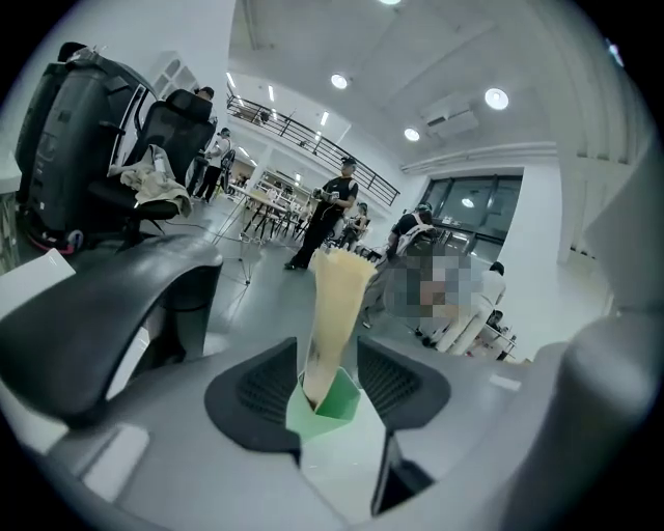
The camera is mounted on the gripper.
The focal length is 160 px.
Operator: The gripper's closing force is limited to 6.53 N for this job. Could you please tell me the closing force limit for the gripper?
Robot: 6.53 N
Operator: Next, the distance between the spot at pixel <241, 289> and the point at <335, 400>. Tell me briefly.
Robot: Close to 1.2 m.
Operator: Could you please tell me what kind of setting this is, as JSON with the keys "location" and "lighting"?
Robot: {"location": "large indoor room with white walls", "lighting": "ceiling lights"}
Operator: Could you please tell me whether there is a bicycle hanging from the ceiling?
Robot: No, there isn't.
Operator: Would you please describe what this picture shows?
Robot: A wide-angle view from a gripper shows a pale yellow object in a green holder between its dark jaws, with an office chair, tables and several people in a bright indoor room behind it.
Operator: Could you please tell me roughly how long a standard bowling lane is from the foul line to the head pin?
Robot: A standard bowling lane is about 18.3 metres (60 feet) from the foul line to the head pin.
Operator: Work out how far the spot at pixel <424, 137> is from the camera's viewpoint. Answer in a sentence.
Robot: It's 4.0 m away.
